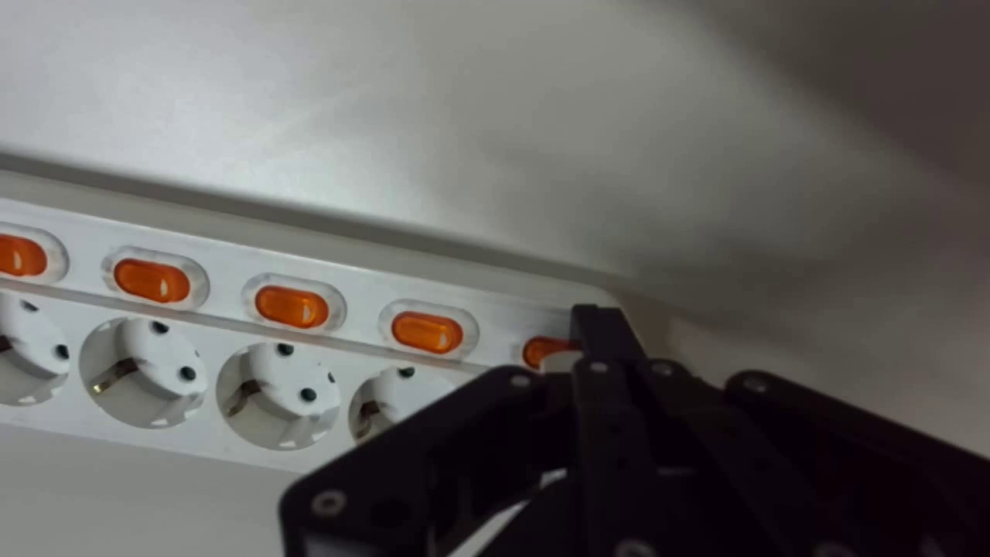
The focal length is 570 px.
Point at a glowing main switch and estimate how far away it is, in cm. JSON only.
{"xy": [152, 281], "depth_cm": 17.2}
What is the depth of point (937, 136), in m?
0.196
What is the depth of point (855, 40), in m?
0.186
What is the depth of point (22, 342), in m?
0.195
